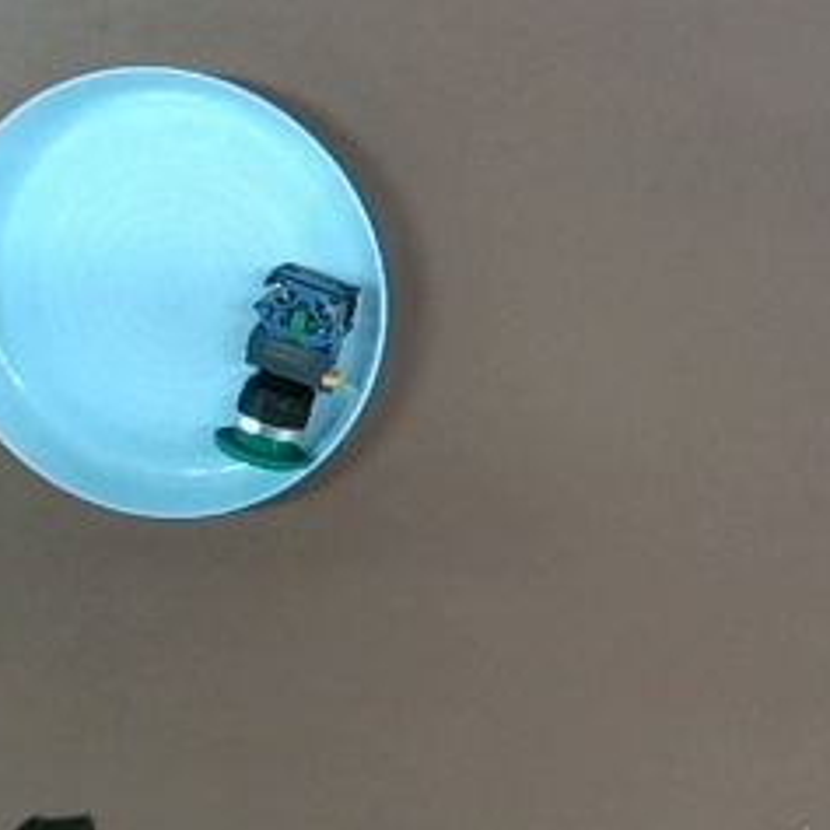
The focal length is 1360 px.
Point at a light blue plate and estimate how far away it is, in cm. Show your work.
Position in the image: (113, 232)
Edge pixels: (8, 446), (313, 141)
Size in pixels = √((313 - 8)² + (446 - 141)²) = 431 px
True size ≈ 18.4 cm
Depth = focal length · true size / size in pixels = 1360 · 18.4 / 431 = 58.1 cm
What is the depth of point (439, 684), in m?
0.591
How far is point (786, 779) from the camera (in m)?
0.592
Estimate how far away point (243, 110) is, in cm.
53.9
